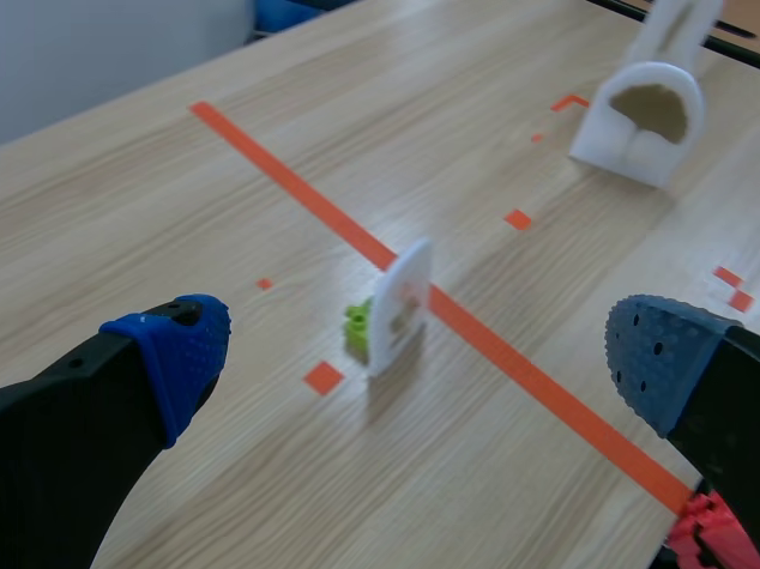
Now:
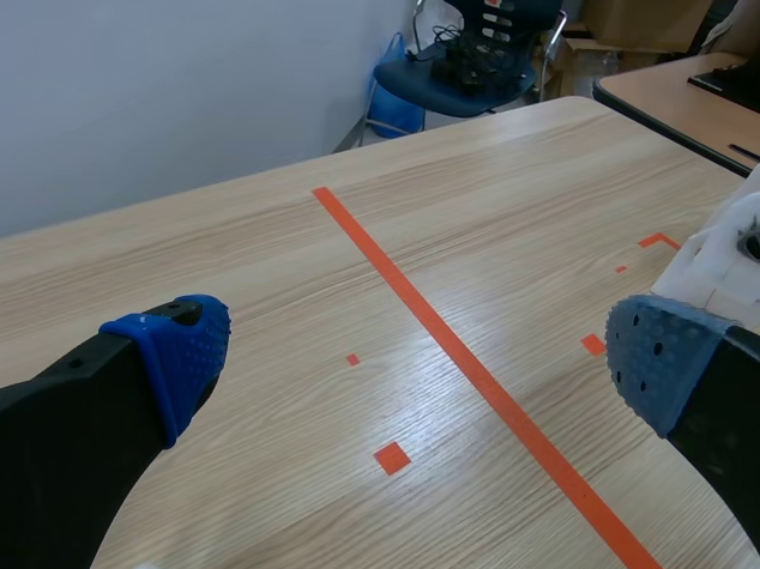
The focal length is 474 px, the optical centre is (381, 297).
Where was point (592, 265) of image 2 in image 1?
[507, 138]
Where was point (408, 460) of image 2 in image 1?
[340, 376]
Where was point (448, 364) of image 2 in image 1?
[370, 268]
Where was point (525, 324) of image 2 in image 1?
[445, 211]
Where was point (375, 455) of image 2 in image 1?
[305, 379]
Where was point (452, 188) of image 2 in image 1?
[347, 80]
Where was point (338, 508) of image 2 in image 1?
[274, 441]
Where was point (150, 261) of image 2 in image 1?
[5, 221]
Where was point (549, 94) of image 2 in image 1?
out of view
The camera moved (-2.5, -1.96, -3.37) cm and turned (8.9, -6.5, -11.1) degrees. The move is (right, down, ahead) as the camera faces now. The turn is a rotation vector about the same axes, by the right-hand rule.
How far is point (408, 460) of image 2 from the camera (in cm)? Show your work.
In image 1: (340, 376)
Lens distortion: small
Without the rotation = (340, 376) rotated by (-8.9, 6.5, 11.1) degrees = (371, 449)
Parallax in x = 371 - 408 = -37 px
Pixels from centre = 371 - 381 = -10 px
Depth = (focal length × move right - pixels from centre × move ahead) / parallax = (474 × (-2.5) - (-10) × (-3.37)) / (-37) = (-1185 - 33.7) / (-37) = -1218.7 / (-37) = 32.9 cm
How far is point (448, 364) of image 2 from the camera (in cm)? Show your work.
In image 1: (370, 268)
Lens distortion: small
Without the rotation = (370, 268) rotated by (-8.9, 6.5, 11.1) degrees = (422, 345)
Parallax in x = 422 - 448 = -26 px
Pixels from centre = 422 - 381 = 41 px
Depth = (focal length × move right - pixels from centre × move ahead) / parallax = (474 × (-2.5) - 41 × (-3.37)) / (-26) = (-1185 - (-138.17)) / (-26) = -1046.83 / (-26) = 40.3 cm
